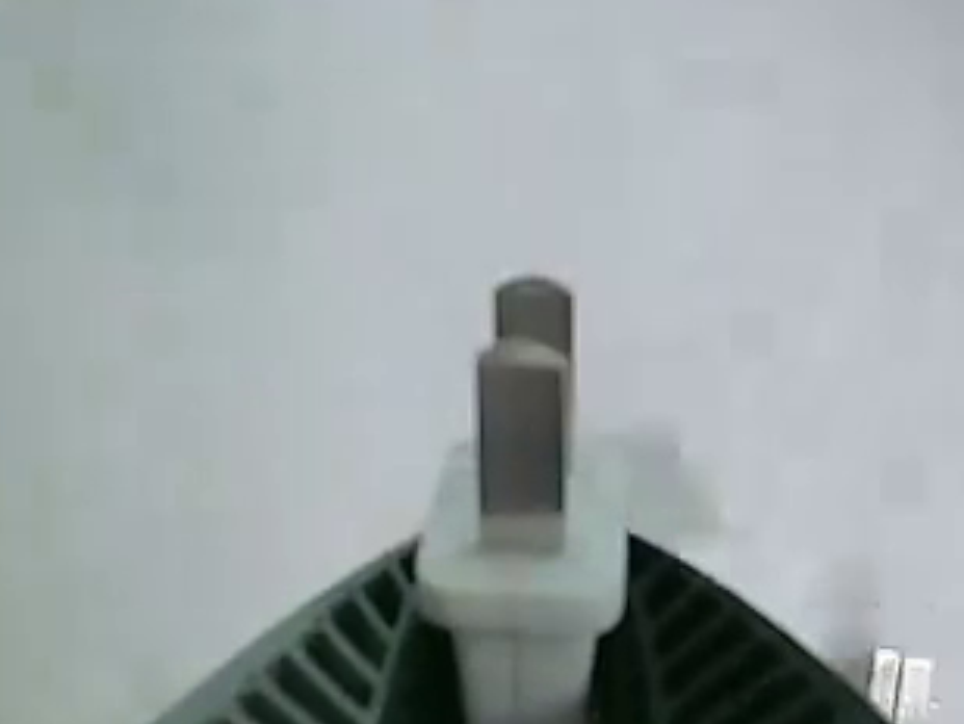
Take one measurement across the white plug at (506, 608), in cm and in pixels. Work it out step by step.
Real size ≈ 1.6 cm
Opposite edges: (422, 608), (622, 608)
Apparent size = 622 - 422 = 200 px
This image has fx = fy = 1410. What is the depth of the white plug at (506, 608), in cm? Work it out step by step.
Depth = focal length * real size / apparent size = 1410 * 1.6 / 200 = 11.3 cm
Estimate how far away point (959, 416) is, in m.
0.268
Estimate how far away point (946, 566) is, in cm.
26.6
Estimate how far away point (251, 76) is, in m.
0.271
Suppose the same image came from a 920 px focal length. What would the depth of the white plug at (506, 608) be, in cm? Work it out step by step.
Depth = focal length * real size / apparent size = 920 * 1.6 / 200 = 7.4 cm
